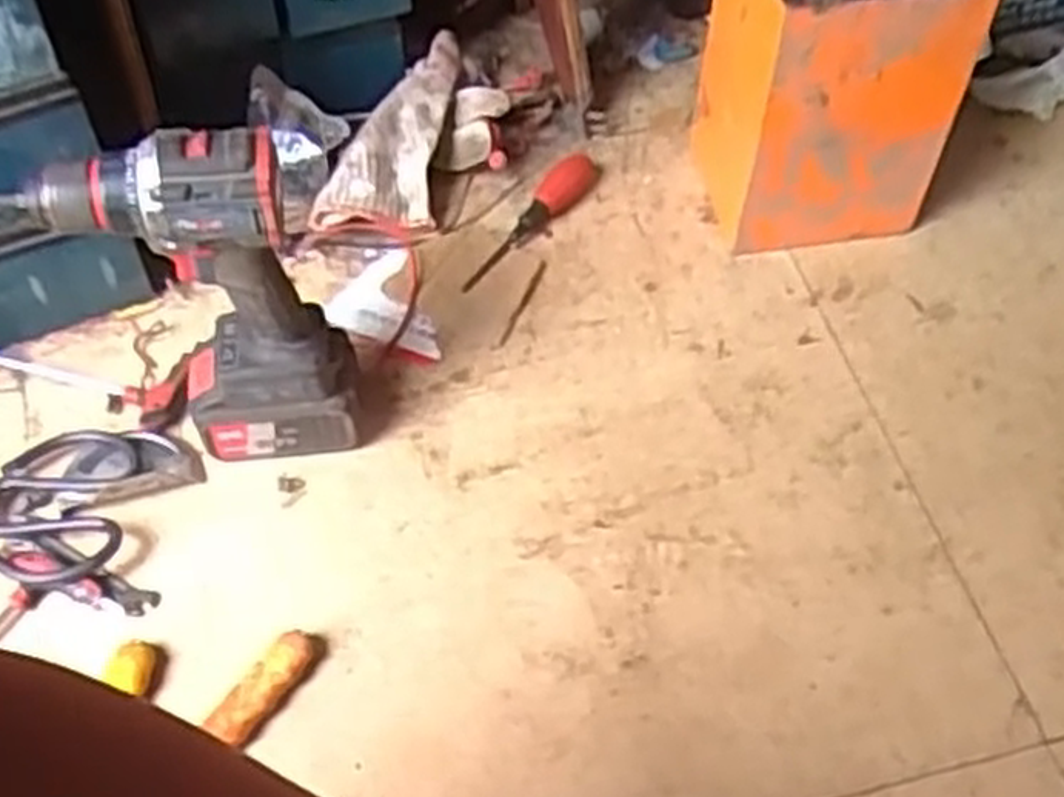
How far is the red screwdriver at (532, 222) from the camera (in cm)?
94.2
